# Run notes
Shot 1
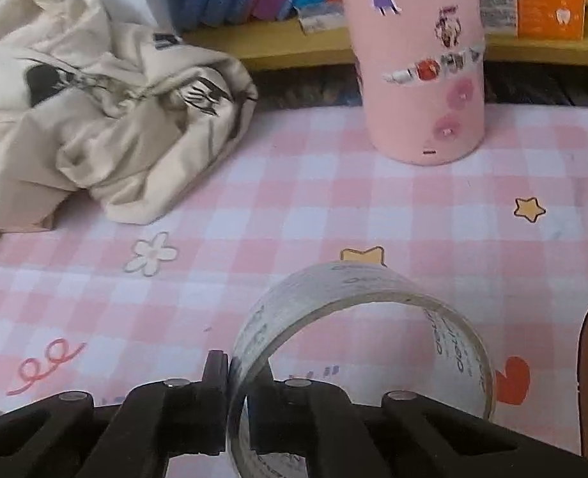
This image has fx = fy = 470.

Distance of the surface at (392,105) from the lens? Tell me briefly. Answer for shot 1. The depth is 27.9 cm.
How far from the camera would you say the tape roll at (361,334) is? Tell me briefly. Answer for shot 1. Depth: 23.9 cm.
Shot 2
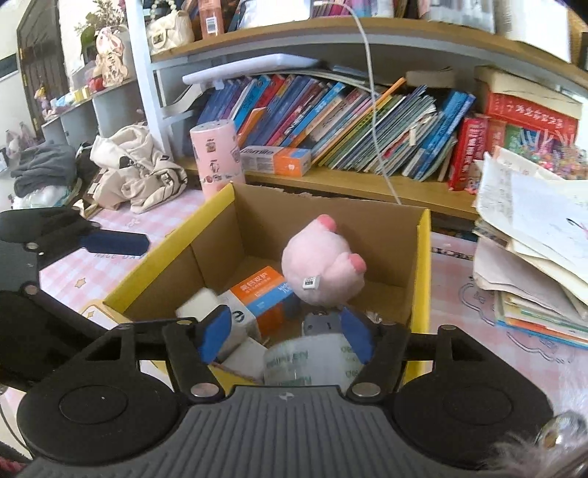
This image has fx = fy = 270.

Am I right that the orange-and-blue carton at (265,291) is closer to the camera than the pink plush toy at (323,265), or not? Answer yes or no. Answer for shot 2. No.
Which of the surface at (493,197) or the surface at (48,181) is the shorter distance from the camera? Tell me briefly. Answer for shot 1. The surface at (493,197), it seems.
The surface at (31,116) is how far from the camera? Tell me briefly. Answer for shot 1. 29.6 cm, roughly.
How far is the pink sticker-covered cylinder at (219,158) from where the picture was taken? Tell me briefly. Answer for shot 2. Depth: 44.5 cm.
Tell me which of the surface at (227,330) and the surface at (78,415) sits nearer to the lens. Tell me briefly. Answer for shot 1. The surface at (78,415) is closer.
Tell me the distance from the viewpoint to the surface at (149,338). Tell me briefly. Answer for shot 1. It's roughly 26.6 cm from the lens.
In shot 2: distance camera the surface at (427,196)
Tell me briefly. Close to 42.3 cm.
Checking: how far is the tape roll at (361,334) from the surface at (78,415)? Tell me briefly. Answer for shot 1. Roughly 17.8 cm.
